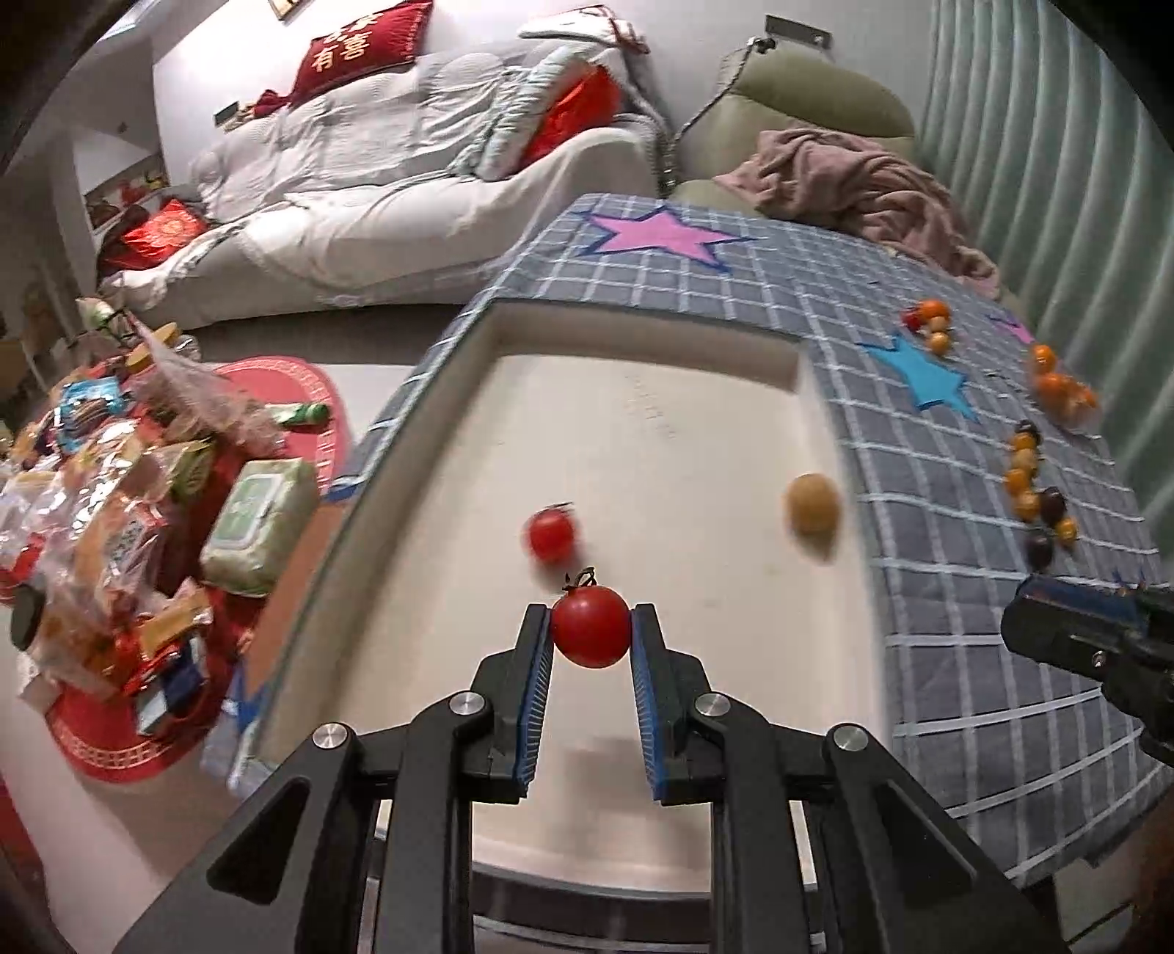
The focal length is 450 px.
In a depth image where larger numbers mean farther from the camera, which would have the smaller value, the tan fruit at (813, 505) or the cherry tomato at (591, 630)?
The cherry tomato
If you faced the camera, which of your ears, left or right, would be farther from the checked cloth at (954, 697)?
Right
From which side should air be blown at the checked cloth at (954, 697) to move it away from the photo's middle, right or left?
Left
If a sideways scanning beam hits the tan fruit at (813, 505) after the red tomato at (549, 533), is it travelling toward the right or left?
Right
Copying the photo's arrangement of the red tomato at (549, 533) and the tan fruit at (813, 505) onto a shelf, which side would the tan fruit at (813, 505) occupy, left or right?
Right
